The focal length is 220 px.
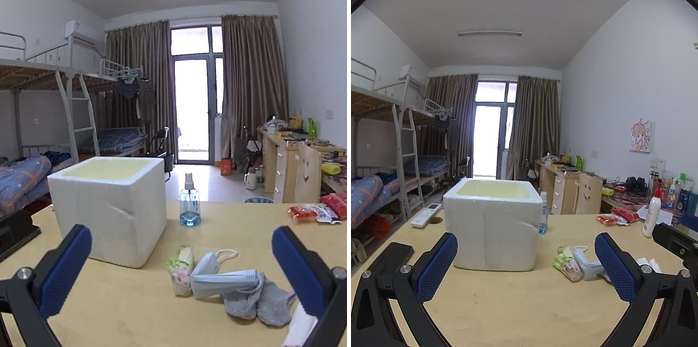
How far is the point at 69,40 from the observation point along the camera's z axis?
1691 mm

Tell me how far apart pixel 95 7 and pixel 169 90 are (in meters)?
2.230

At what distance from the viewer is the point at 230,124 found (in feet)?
11.427

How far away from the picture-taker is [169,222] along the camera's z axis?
522mm

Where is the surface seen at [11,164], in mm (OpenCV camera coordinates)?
(-1640, -72, 1749)

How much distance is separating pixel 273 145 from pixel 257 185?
61.3cm

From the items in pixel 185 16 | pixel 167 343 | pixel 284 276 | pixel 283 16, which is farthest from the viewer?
pixel 185 16

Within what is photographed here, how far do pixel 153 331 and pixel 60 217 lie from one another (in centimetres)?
26.1

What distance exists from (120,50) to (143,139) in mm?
1869

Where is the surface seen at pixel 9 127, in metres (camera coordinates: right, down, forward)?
(-2.004, -0.540, 2.057)

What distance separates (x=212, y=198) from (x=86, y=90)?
1.842 m

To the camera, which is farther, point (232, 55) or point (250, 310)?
point (232, 55)

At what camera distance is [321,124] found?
185.6 cm

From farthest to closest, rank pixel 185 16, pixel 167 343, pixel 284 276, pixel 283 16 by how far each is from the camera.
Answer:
1. pixel 185 16
2. pixel 283 16
3. pixel 284 276
4. pixel 167 343

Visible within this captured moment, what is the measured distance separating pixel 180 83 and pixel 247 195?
238.3 cm

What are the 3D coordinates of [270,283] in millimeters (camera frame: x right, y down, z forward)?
(147, 172, 283)

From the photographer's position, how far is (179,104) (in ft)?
12.569

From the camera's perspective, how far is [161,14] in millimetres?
3317

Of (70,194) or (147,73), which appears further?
(147,73)

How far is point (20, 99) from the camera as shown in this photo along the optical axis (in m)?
2.171

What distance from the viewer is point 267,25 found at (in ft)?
9.389

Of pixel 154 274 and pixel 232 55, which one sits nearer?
pixel 154 274

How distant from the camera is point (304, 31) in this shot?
1894 mm
